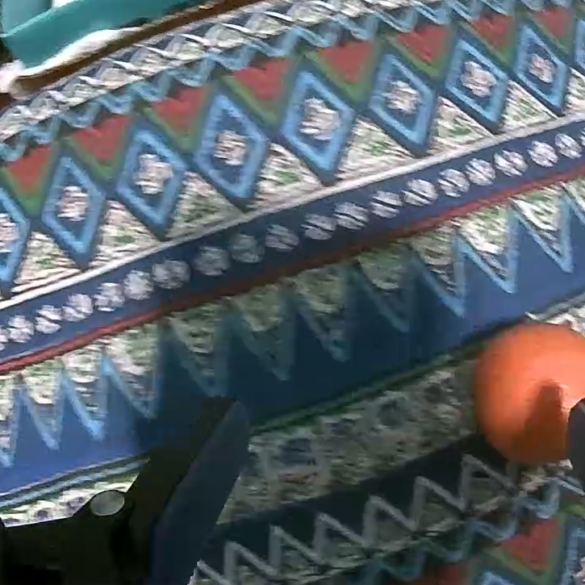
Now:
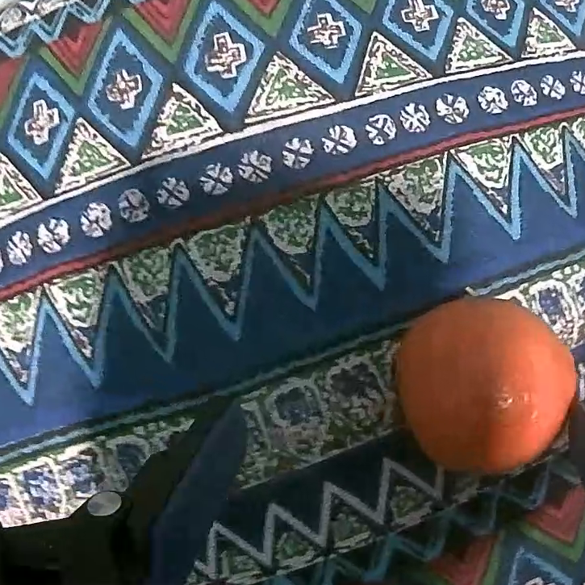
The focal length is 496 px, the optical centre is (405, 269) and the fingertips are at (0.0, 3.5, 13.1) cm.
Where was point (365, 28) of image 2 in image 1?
[433, 93]
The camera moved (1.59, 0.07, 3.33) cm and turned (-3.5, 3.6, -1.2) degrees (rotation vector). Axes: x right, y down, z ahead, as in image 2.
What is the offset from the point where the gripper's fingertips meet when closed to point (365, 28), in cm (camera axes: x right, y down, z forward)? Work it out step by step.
In image 1: (433, 93)
Lens distortion: too large to triangulate
Depth ≈ 16.4 cm
Right of the camera ≈ -1.4 cm
Down from the camera ≈ -8.7 cm
From the fingertips = (right, down, depth) - fingertips = (-1.4, -8.7, 16.4) - (0.0, 3.5, 13.1) = (-1.4, -12.2, 3.3) cm
Between the fingers? no
